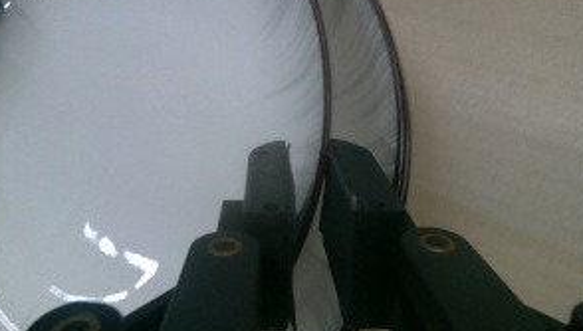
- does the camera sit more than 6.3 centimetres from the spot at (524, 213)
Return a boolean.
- true
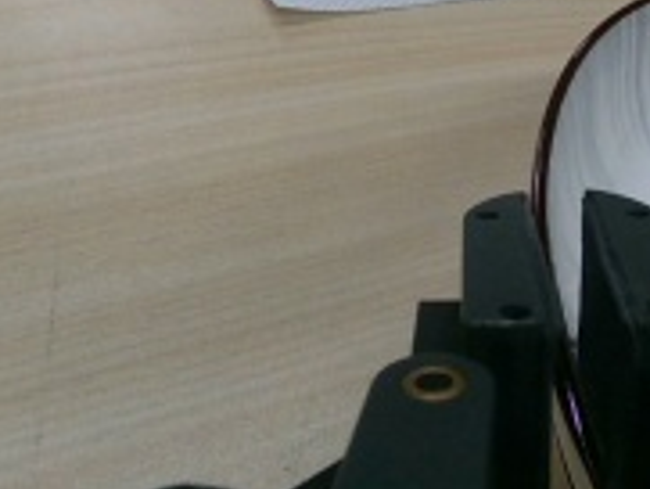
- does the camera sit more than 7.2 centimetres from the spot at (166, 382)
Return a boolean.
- true
